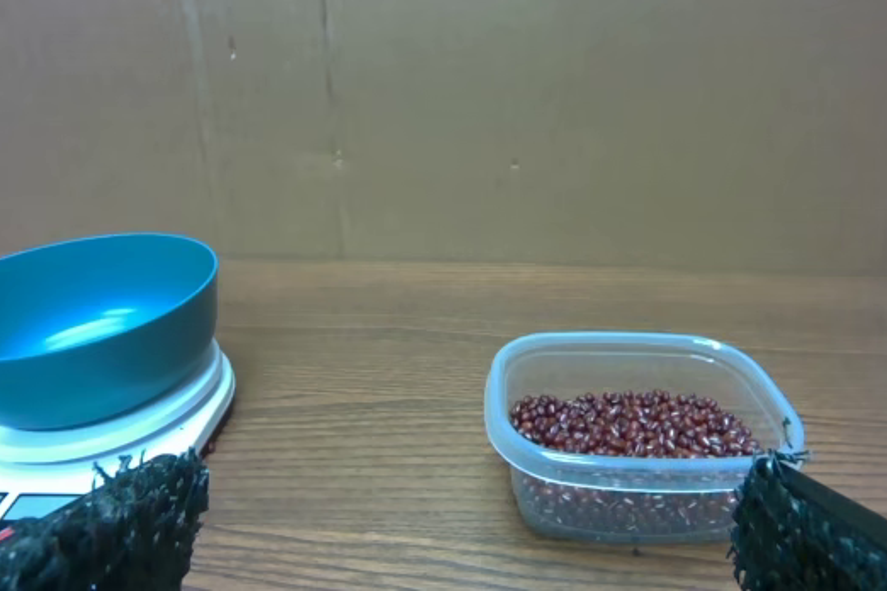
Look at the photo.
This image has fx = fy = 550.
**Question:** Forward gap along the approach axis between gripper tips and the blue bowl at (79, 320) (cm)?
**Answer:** 28.2 centimetres

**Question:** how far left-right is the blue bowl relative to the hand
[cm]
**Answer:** left: 29.6 centimetres

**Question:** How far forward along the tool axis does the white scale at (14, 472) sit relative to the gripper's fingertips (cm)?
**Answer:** 16.1 centimetres

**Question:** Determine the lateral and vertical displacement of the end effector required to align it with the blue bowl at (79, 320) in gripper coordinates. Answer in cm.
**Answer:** left: 29.6 centimetres / down: 12.2 centimetres

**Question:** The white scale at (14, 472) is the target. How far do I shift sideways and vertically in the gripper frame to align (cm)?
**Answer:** left: 26.0 centimetres / down: 15.4 centimetres

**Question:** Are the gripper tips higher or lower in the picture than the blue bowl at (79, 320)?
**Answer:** lower

